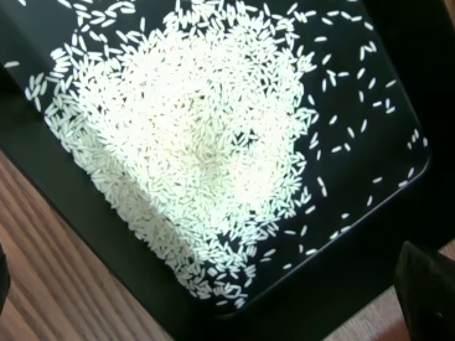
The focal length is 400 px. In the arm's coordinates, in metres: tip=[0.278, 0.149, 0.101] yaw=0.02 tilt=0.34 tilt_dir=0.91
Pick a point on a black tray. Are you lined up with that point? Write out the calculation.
Black tray: pixel (308, 304)
Spot straight below the gripper: (155, 145)
Error right in the image ≈ 0.079 m
Error up in the image ≈ -0.090 m
Image right, in the arm's axes = (cos(yaw), sin(yaw)) = (cos(0.02), sin(0.02)) = (1.000, 0.020)
Image up, in the arm's axes = (-sin(yaw), cos(yaw)) = (-0.020, 1.000)
Move = error right · image right + error up · image up = 0.079 · (1.000, 0.020) + (-0.090) · (-0.020, 1.000) = (0.081, -0.088) m
Goal = tip + move = (0.278, 0.149) + (0.081, -0.088) = (0.359, 0.061) m
Length of the move = √(0.081² + (-0.088)²) = 0.120 m
Lined up (within 0.02 m)? 0.120 ≥ 0.02, so no
